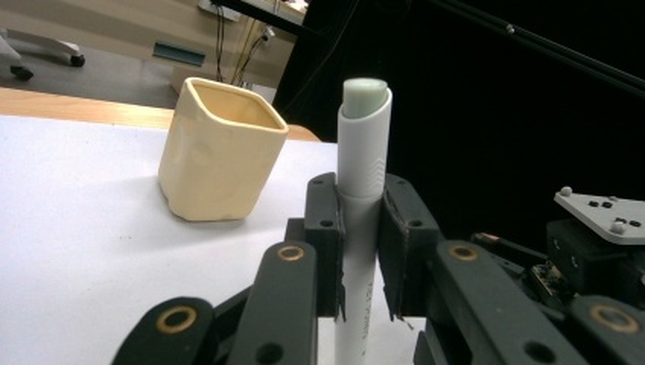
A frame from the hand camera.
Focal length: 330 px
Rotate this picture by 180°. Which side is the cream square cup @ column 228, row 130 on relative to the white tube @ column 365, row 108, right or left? Right
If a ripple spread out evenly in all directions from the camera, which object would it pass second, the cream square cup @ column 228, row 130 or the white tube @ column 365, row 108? The cream square cup
